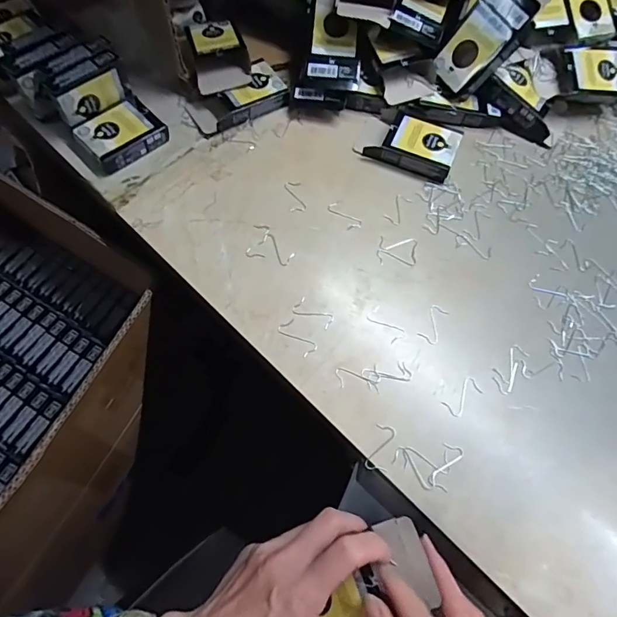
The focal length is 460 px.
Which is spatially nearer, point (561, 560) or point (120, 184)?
point (561, 560)

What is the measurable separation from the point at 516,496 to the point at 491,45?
411mm

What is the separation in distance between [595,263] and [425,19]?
0.977 ft

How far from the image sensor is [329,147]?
475 mm

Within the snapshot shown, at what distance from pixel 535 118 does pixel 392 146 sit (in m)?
0.158

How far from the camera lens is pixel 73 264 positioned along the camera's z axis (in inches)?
22.83

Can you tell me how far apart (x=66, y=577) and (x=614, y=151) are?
2.742 ft

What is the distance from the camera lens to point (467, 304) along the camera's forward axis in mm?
402

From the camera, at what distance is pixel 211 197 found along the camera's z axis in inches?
17.28

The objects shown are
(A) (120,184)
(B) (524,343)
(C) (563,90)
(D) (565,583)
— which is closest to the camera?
(D) (565,583)

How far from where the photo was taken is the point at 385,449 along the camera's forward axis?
13.60 inches

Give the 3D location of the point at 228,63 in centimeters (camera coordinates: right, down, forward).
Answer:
(-8.3, -25.4, 47.4)

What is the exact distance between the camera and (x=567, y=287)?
0.412m

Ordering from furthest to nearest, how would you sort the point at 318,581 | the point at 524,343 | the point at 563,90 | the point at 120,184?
the point at 563,90 > the point at 120,184 > the point at 524,343 > the point at 318,581

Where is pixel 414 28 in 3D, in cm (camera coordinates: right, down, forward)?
(10.8, -28.4, 46.5)

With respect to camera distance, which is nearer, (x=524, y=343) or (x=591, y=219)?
(x=524, y=343)

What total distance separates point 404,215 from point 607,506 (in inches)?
11.26

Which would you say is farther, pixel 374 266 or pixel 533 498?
pixel 374 266

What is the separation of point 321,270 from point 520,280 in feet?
0.591

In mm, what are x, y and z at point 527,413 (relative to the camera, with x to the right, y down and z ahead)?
(174, 83, 363)

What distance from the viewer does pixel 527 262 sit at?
421mm

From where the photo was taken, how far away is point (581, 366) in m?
0.381

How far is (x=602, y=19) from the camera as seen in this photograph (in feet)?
1.653
